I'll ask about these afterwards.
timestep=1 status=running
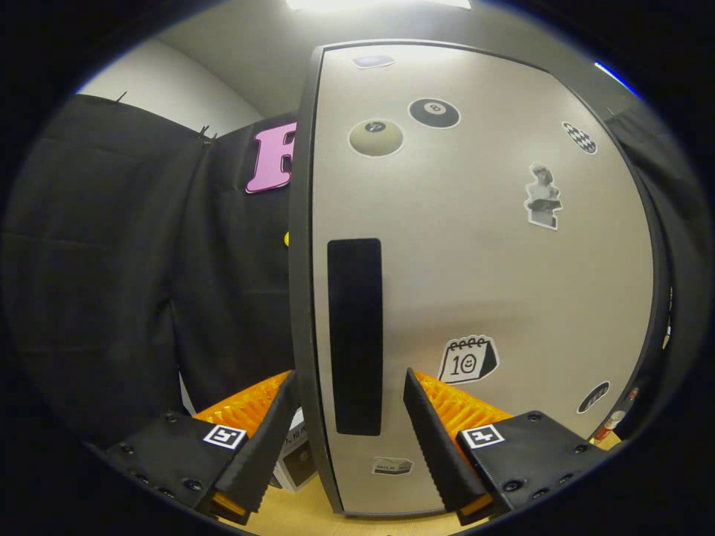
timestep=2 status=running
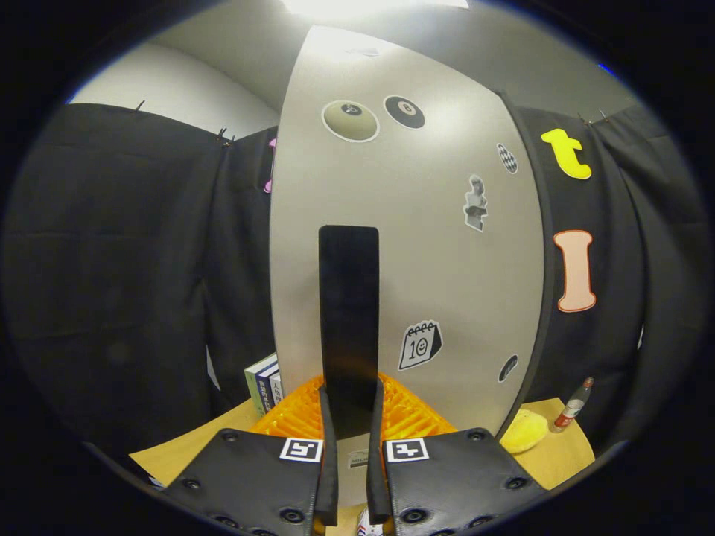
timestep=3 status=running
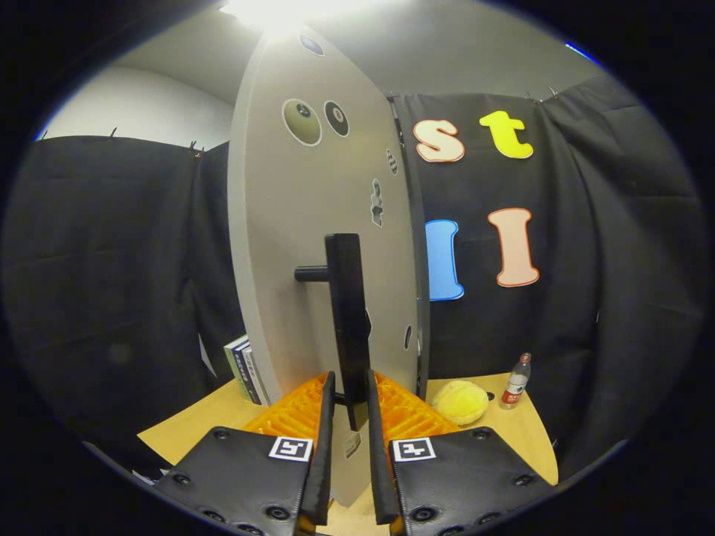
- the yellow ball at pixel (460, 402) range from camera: 0.486 meters
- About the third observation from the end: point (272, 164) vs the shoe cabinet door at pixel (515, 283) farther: point (272, 164)
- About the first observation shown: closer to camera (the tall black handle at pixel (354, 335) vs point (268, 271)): the tall black handle at pixel (354, 335)
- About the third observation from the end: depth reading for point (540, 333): 0.143 meters
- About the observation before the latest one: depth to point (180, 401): 0.665 meters
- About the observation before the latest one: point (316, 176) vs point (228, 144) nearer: point (316, 176)
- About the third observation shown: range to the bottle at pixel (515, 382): 0.476 meters
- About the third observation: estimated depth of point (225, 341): 1.001 meters
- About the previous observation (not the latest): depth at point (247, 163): 0.918 meters
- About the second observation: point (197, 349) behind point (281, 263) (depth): 0.685 meters
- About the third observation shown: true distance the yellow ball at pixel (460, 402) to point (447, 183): 0.755 meters
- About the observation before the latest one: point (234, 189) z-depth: 0.939 meters
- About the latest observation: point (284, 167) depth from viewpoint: 0.129 meters
